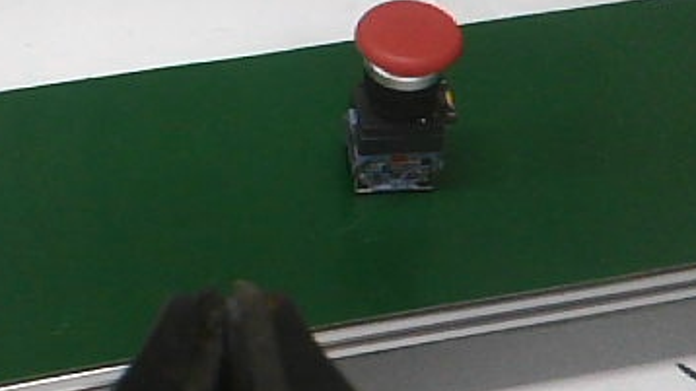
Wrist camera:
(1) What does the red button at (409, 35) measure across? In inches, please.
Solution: Approximately 1.4 inches.
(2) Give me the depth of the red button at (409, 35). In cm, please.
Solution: Close to 33.8 centimetres.
